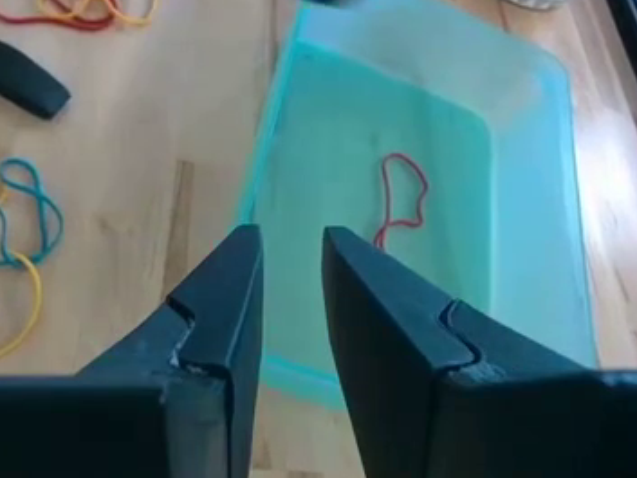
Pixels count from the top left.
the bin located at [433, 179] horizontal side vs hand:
right
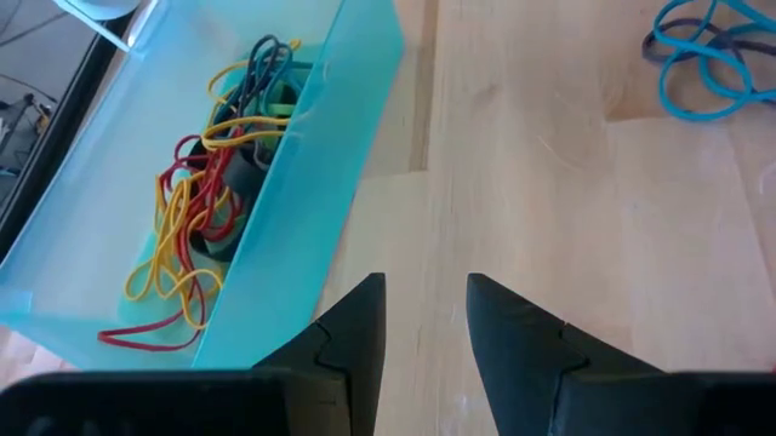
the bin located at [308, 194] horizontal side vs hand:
left
